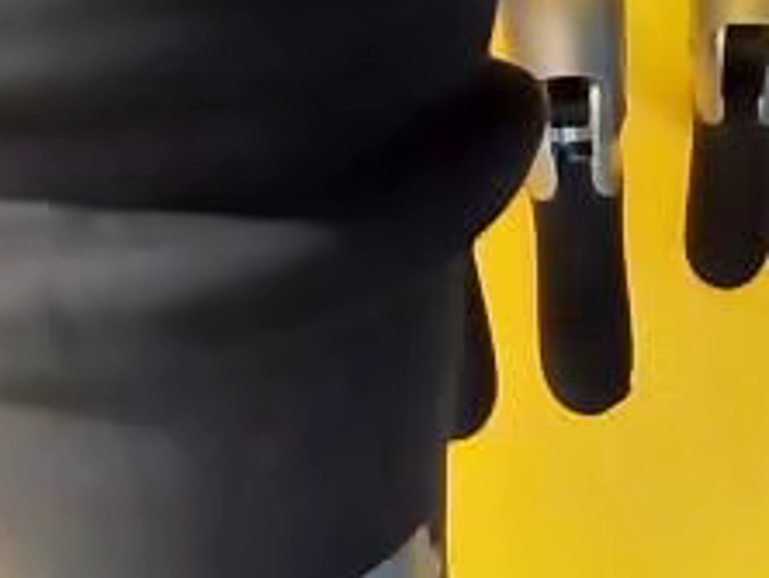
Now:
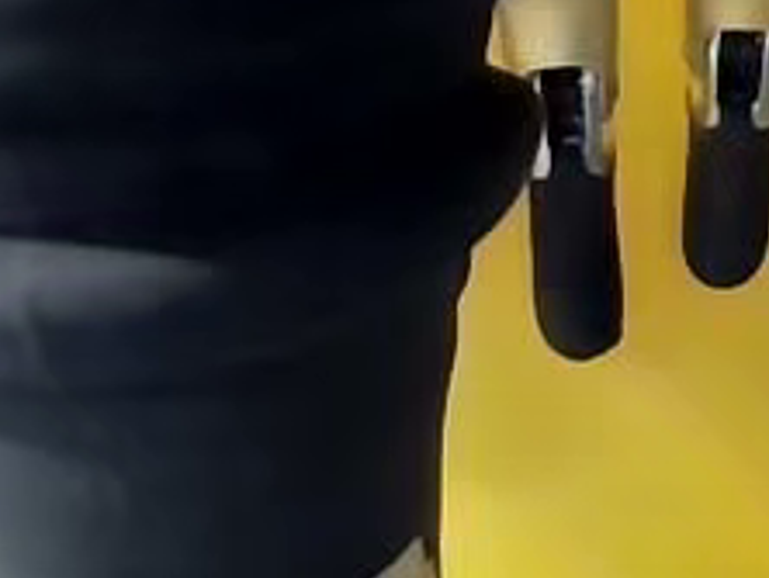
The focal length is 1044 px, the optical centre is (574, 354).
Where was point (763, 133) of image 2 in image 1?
on the gripper
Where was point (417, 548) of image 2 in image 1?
on the gripper
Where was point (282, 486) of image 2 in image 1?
on the gripper
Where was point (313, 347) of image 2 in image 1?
on the gripper
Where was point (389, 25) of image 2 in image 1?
on the gripper
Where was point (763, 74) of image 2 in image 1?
on the gripper
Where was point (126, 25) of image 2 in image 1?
on the gripper
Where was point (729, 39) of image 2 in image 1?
on the gripper
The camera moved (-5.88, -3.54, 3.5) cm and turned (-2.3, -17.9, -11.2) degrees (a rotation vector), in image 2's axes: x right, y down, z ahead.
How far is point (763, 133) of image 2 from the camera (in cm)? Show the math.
Same point in image 1: it moves with the camera, so can't triangulate
Estimated depth ≈ 14.4 cm
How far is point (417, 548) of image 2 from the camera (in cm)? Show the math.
Same point in image 1: it moves with the camera, so can't triangulate
Estimated depth ≈ 6.9 cm
